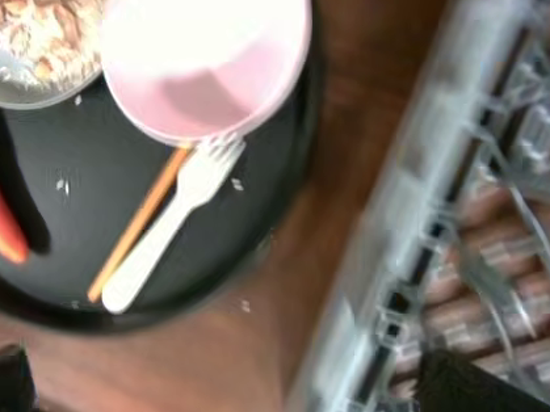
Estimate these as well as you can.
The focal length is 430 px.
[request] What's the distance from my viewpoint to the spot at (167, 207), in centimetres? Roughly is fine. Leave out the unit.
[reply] 29
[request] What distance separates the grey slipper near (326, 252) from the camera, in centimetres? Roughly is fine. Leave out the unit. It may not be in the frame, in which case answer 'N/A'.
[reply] N/A
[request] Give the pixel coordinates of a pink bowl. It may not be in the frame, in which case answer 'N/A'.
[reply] (201, 43)
